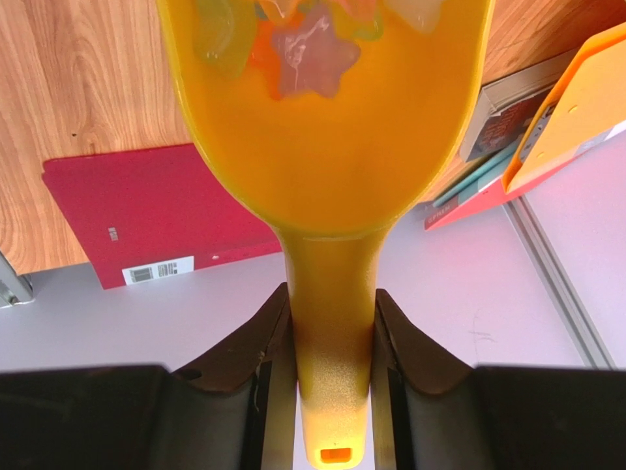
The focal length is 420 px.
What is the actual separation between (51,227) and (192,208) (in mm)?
104

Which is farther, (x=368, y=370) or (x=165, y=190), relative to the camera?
(x=165, y=190)

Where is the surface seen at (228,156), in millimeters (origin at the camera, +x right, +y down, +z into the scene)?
(-16, -15, 84)

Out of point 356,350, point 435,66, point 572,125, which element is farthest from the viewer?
point 572,125

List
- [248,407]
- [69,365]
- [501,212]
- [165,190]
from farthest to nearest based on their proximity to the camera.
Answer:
[501,212], [165,190], [248,407], [69,365]

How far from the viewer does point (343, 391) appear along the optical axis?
0.375ft

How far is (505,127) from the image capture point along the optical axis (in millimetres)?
390

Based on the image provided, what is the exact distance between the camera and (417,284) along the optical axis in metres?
0.606

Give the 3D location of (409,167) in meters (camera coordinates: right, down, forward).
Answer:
(0.020, -0.014, 0.084)

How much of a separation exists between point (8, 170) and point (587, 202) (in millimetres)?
727

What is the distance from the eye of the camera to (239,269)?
524 millimetres

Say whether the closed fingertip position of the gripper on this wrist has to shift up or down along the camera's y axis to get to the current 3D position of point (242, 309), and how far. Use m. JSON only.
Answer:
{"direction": "down", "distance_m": 0.072}

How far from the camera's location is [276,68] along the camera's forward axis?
0.081 metres

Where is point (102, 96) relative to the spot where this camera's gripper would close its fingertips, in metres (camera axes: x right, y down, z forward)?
(-0.117, -0.089, 0.074)

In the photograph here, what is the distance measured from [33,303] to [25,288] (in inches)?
1.39

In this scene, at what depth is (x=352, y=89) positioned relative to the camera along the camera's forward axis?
0.082m

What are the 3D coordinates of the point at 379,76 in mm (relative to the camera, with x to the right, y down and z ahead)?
(13, -31, 81)

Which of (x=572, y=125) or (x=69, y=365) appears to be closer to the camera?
(x=69, y=365)

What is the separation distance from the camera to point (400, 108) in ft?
0.270

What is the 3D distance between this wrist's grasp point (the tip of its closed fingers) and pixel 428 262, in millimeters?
509

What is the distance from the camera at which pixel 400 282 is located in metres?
0.599

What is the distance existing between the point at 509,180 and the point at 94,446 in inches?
18.85

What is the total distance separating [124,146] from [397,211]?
230 millimetres

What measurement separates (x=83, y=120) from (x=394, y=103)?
211 millimetres

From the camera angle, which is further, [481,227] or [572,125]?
[481,227]

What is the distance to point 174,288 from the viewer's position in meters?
0.495

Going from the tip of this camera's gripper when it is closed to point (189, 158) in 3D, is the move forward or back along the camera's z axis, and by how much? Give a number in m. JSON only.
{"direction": "forward", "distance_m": 0.151}
